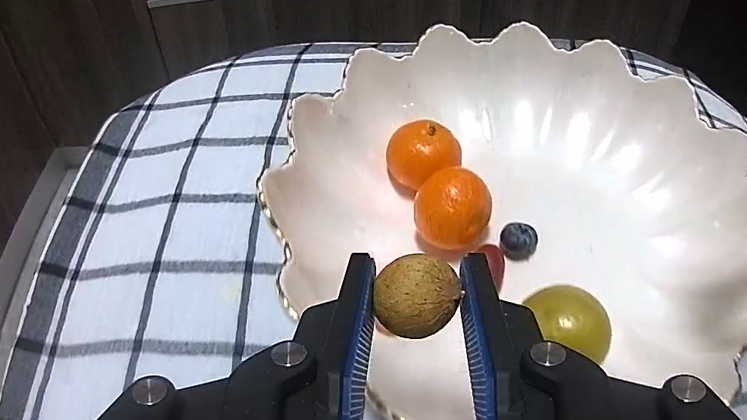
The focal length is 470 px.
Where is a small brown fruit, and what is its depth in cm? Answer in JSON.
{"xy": [417, 297], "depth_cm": 10.3}
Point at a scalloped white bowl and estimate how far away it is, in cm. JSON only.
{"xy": [648, 163], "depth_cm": 28.8}
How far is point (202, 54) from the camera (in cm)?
76.8
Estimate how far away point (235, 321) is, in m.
0.223
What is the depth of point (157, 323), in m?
0.216
